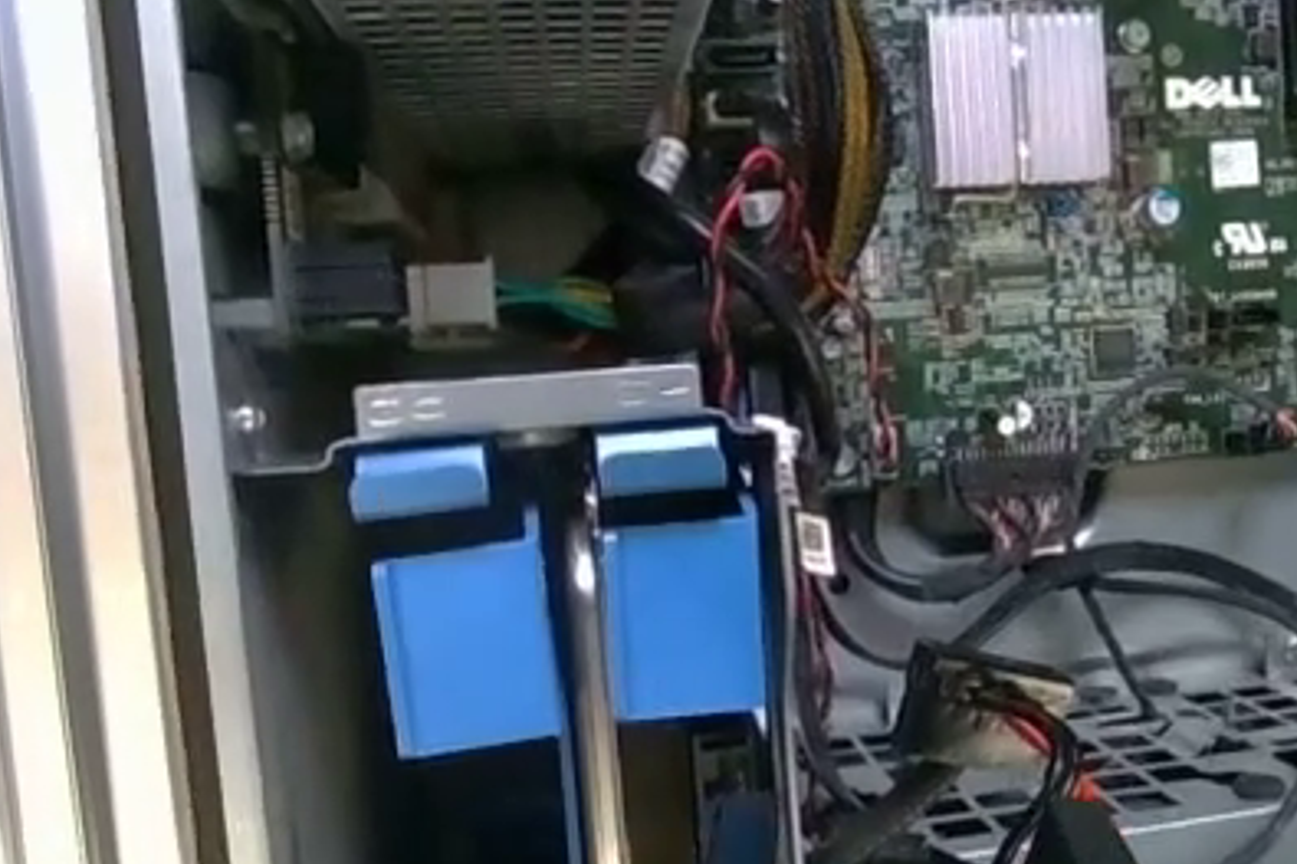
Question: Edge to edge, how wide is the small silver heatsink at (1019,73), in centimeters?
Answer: 5 centimeters

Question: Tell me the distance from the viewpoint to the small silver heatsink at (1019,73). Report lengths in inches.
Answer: 12 inches

